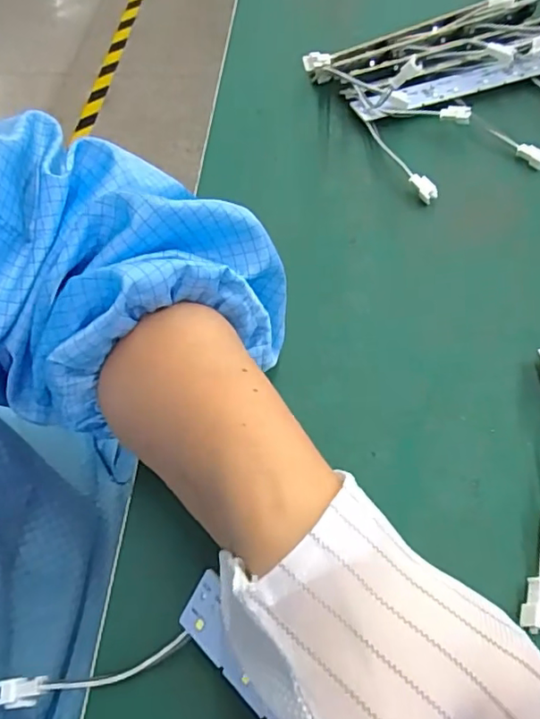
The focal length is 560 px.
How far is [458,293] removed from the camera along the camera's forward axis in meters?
0.306

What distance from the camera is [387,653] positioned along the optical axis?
142 millimetres

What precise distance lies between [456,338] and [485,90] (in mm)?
217

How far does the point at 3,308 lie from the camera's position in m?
0.232

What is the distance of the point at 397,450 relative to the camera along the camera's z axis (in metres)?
0.261

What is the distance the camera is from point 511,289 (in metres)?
0.306

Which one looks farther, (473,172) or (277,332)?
(473,172)

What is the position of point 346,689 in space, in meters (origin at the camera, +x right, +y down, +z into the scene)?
(0.019, 0.079, 0.139)

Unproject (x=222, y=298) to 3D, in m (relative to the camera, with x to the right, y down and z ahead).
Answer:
(-0.019, -0.027, 0.237)

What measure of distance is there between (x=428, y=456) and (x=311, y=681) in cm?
13.6

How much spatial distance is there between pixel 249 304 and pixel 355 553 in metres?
0.123

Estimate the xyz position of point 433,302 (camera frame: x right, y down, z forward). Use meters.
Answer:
(0.091, -0.033, 0.303)

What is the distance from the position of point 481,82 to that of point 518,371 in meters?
0.237

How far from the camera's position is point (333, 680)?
140 millimetres

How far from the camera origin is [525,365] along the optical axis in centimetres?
27.7

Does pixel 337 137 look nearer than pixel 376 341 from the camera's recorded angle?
No

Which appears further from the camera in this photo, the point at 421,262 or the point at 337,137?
the point at 337,137

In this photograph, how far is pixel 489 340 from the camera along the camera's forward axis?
28.9cm

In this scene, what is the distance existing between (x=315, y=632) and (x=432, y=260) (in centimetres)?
23.0

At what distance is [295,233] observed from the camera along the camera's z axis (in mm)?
341

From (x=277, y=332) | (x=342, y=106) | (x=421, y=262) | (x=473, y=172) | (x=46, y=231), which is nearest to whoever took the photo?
(x=46, y=231)

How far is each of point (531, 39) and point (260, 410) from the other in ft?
1.204

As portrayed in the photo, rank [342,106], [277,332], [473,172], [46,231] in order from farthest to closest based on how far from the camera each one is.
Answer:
[342,106]
[473,172]
[277,332]
[46,231]
